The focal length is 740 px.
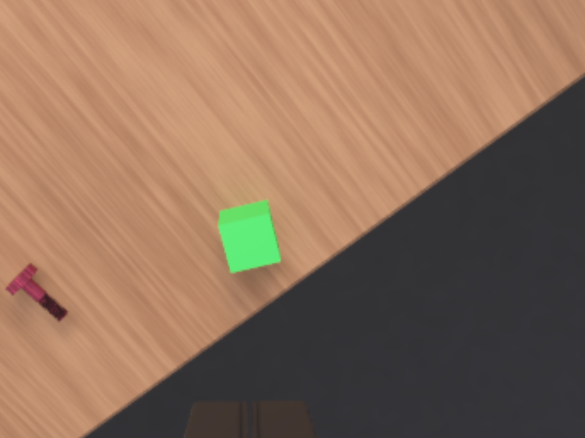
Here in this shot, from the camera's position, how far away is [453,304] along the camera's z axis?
1.005 meters

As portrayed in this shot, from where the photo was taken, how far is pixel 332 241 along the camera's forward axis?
304mm

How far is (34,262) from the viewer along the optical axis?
0.299m

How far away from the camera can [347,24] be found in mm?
279

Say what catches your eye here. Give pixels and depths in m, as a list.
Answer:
- bolt (36,292): 0.292 m
- cube (249,236): 0.280 m

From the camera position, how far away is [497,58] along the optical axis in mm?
287

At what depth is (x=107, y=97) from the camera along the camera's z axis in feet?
0.923

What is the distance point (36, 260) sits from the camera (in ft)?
0.979

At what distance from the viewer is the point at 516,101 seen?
0.958 feet
